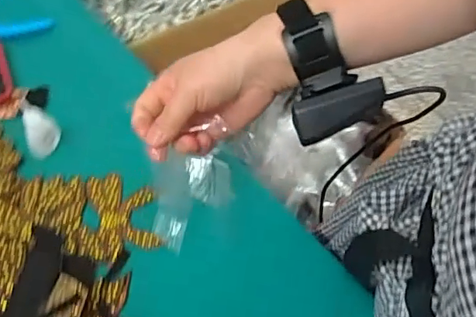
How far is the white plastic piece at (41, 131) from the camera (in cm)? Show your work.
Edge pixels: (31, 105), (42, 159)
Actual size ≈ 5.2 cm
Apparent size = sqrt((42 - 31)^2 + (159 - 105)^2) = 55 px
Focal length ≈ 520 px
Distance from the camera = focal length * actual size / apparent size = 520 * 5.2 / 55 = 49.2 cm
